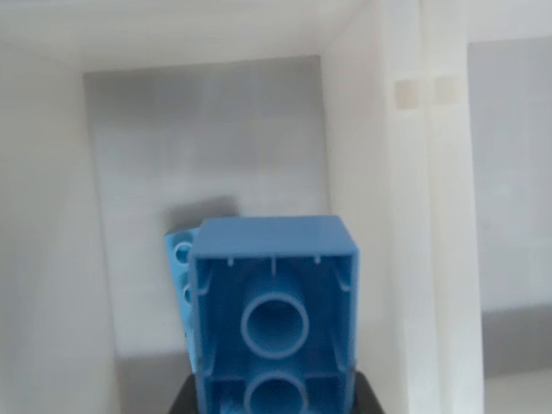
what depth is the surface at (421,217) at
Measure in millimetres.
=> 102
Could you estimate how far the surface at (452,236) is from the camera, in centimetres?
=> 10.3
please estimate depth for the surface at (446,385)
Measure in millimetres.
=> 108
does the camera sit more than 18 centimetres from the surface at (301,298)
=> No
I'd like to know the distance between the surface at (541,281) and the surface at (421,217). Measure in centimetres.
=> 12.7
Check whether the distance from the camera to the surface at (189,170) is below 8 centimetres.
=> No
